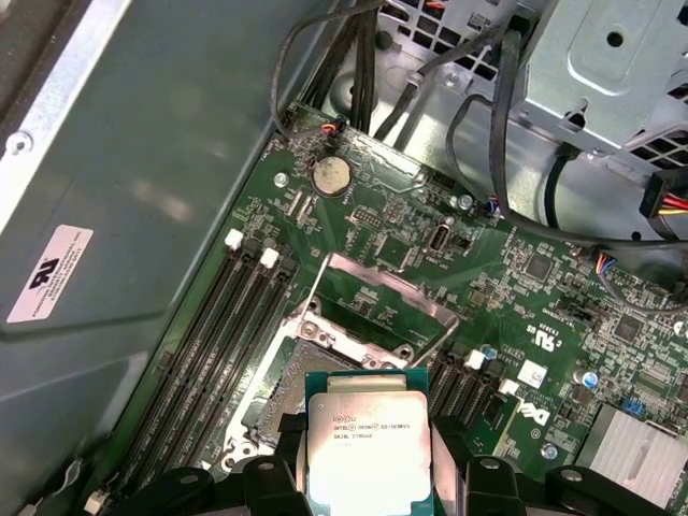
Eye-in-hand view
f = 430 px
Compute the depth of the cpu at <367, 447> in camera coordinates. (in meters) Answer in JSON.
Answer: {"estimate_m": 0.144}
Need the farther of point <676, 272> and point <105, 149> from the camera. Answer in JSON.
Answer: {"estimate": "point <676, 272>"}
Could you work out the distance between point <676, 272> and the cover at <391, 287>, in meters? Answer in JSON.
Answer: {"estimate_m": 0.168}
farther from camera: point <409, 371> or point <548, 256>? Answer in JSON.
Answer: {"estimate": "point <548, 256>"}
